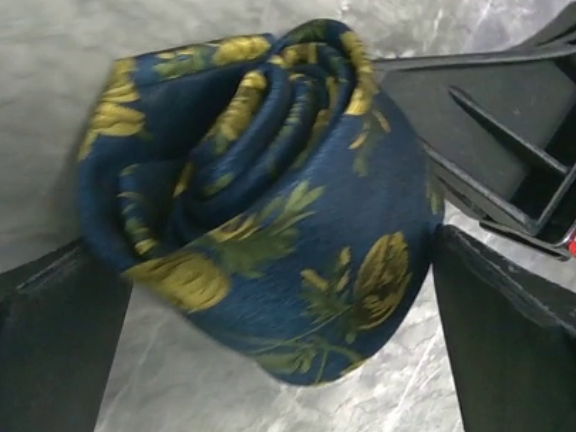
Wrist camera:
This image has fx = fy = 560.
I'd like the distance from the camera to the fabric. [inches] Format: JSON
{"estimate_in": 4.6}
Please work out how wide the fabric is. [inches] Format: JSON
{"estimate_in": 3.7}
